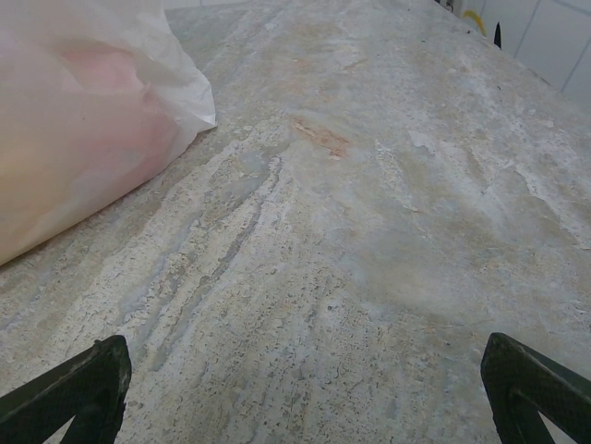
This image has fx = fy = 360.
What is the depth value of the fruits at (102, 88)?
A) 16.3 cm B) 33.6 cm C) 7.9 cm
A
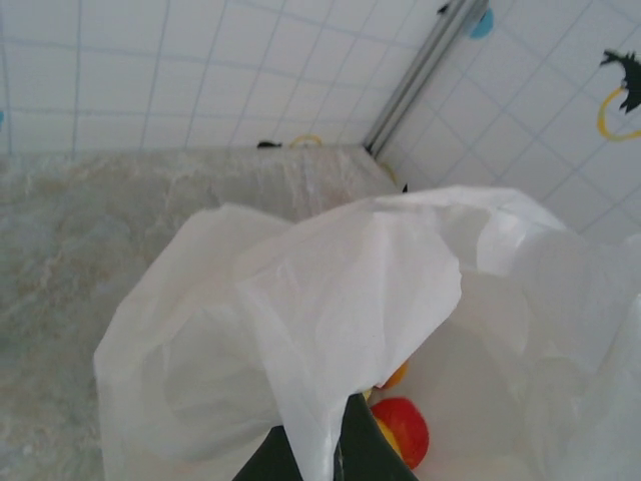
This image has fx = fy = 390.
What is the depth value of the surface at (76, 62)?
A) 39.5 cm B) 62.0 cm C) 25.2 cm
A
